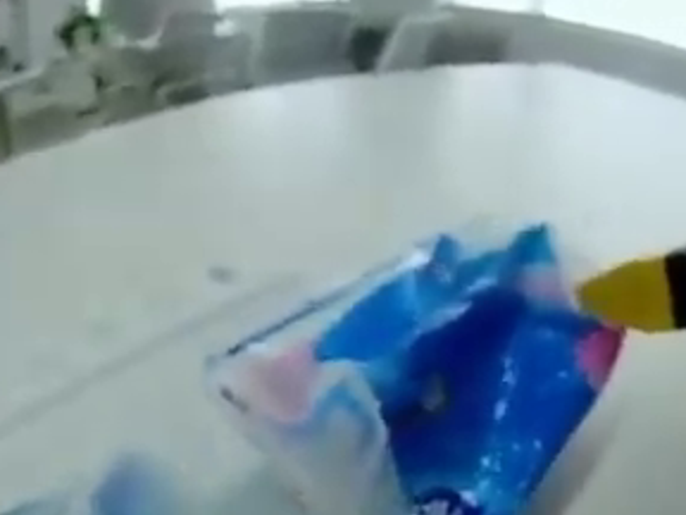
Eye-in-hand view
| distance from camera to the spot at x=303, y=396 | 0.132 m |
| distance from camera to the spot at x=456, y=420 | 0.140 m |
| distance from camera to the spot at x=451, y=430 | 0.137 m |
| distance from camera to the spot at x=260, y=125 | 0.668 m |
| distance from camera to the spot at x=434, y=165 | 0.500 m |
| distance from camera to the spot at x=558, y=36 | 2.028 m |
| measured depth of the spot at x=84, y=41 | 2.541 m |
